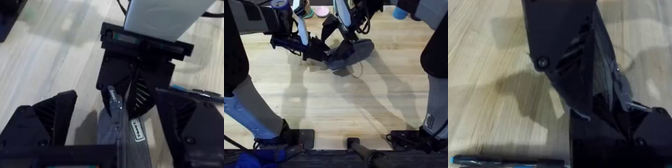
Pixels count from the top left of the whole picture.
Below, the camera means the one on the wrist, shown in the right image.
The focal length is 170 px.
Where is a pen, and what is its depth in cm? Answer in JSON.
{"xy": [507, 160], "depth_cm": 20.2}
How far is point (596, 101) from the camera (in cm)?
17.1
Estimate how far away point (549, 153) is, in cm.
22.1
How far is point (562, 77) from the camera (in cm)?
10.7
